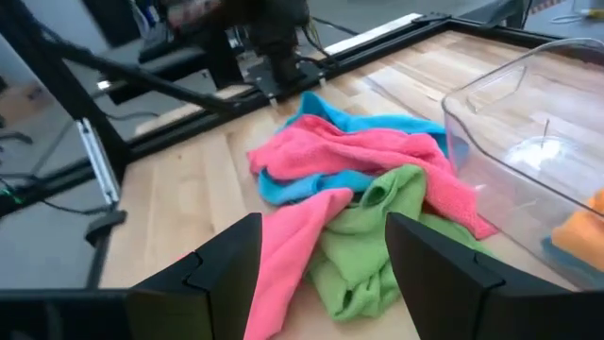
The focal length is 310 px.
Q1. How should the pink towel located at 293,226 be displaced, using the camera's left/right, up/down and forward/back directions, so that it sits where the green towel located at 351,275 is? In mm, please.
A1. 48 millimeters right, then 36 millimeters down, then 19 millimeters back

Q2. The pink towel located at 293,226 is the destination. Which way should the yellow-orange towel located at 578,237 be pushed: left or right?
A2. Left

